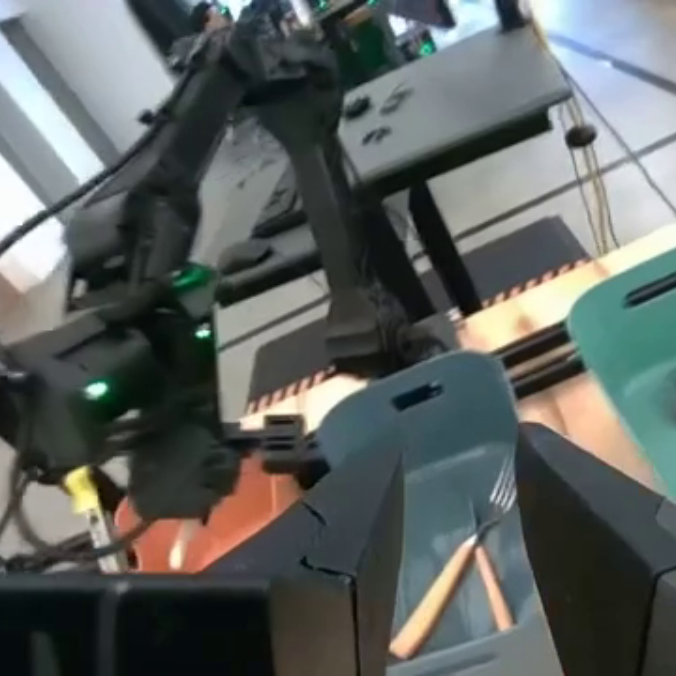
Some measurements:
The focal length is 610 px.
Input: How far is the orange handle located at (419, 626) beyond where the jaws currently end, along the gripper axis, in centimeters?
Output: 28.6
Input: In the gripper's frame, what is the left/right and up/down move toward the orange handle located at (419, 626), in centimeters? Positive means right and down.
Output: [-0.1, 33.7]
